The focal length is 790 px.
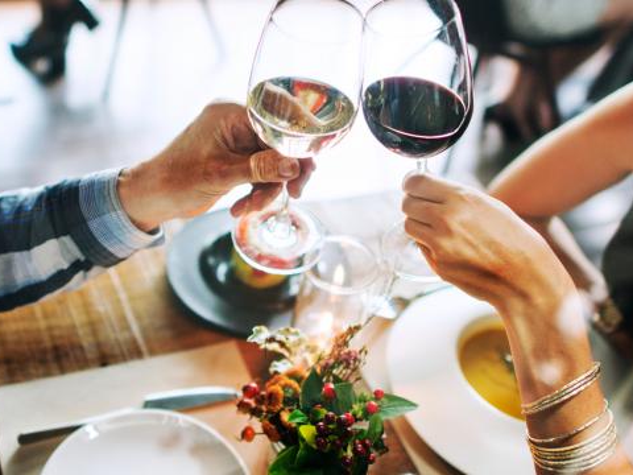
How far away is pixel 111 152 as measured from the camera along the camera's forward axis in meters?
2.27

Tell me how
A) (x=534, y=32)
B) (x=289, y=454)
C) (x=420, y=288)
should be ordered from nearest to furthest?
(x=289, y=454) < (x=420, y=288) < (x=534, y=32)

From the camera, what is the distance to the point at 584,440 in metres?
0.88

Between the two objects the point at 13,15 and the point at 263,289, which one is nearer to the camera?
the point at 263,289

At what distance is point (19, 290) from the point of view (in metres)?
1.02

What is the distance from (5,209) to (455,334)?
0.63 m

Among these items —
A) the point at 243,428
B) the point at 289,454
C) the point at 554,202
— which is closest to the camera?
the point at 289,454

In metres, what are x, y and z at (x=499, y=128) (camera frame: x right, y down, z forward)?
(0.58, -0.35, 2.54)

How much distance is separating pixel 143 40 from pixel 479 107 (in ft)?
4.00

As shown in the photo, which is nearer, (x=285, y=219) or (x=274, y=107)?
(x=274, y=107)

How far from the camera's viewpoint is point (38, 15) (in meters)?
2.87

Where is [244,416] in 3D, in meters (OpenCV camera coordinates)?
(-0.09, 0.21, 0.95)

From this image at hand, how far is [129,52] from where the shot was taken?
277cm

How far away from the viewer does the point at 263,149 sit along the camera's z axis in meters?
1.07

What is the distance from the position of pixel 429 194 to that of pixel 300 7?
251 mm

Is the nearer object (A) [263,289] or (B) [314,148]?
(B) [314,148]

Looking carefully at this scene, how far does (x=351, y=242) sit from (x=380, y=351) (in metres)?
0.19

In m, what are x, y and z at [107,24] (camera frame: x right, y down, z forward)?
(-0.76, -0.78, 2.87)

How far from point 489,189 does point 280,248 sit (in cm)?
56

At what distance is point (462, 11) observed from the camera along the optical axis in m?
2.26

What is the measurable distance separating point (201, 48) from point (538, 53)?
1.18m

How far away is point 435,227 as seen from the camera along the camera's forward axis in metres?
0.90

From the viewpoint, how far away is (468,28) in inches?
89.5
